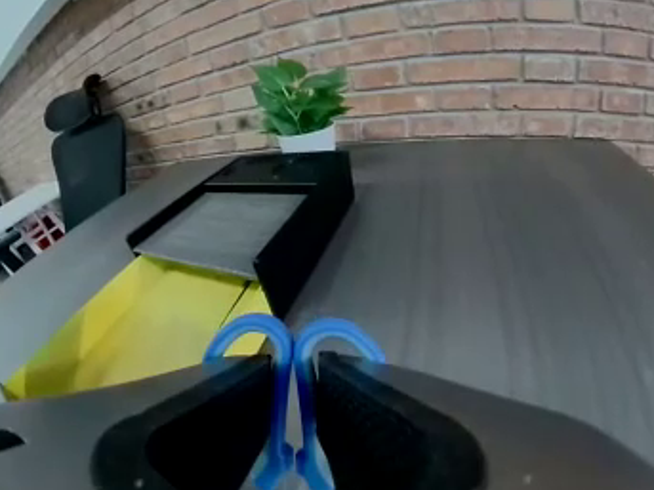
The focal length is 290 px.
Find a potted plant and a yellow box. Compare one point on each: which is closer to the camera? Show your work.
Potted plant: at (300, 103), depth ≈ 42.8 cm
Yellow box: at (124, 330), depth ≈ 27.0 cm
Comparison: 27.0 < 42.8
Closer to the camera: yellow box
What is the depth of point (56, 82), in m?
0.938
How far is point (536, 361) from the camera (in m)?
0.162
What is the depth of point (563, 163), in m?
0.381
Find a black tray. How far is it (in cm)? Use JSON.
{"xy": [250, 225], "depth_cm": 30.8}
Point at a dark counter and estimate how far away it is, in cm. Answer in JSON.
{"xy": [559, 237], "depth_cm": 25.5}
